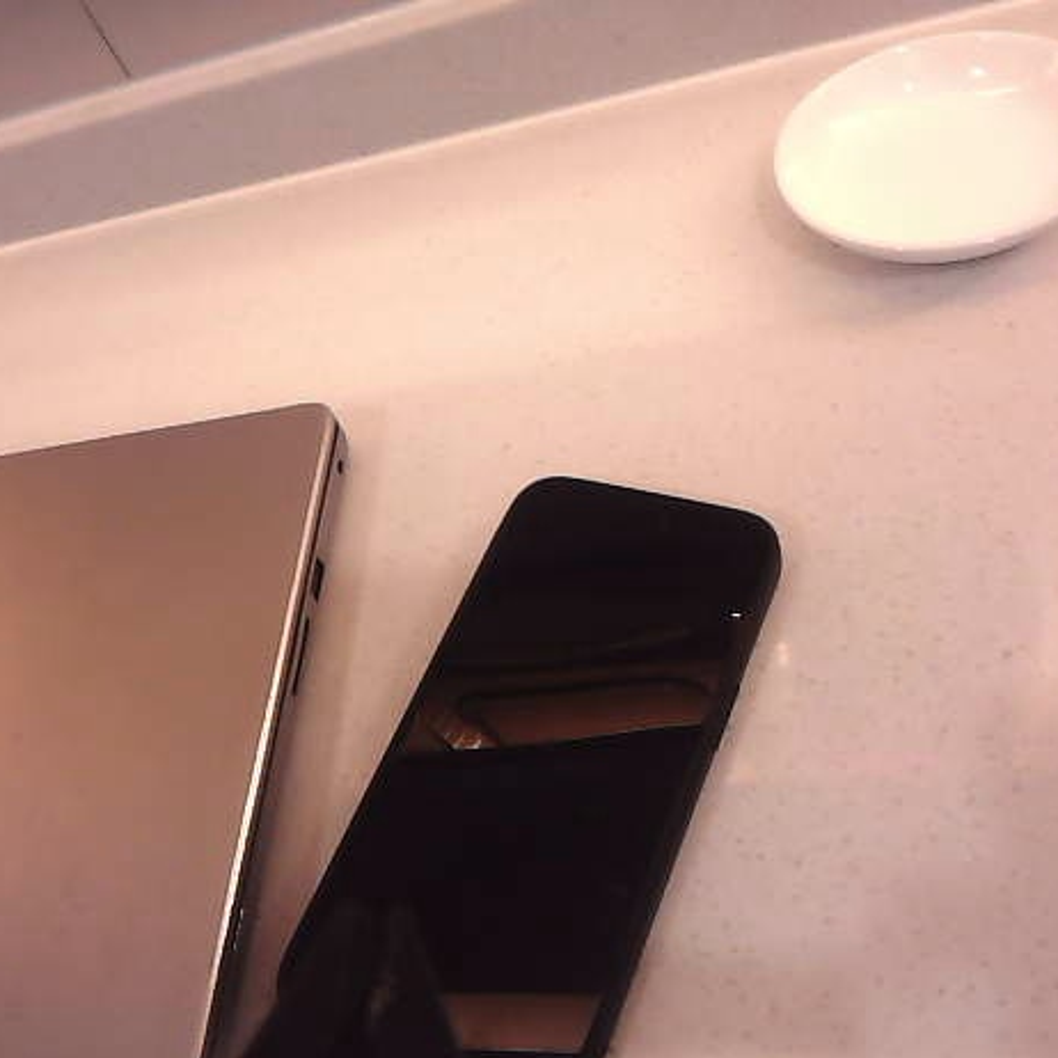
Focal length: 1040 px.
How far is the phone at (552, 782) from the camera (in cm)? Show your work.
Actual size ≈ 7.9 cm
Edge pixels: (399, 726), (683, 830)
Size in the image = √((683 − 399)² + (830 − 726)²) = 302 px
Distance from the camera = focal length × actual size ÷ size in the image = 1040 × 7.9 ÷ 302 = 27.2 cm
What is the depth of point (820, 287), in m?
0.333
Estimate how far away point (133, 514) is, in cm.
34.6
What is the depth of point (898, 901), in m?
0.227
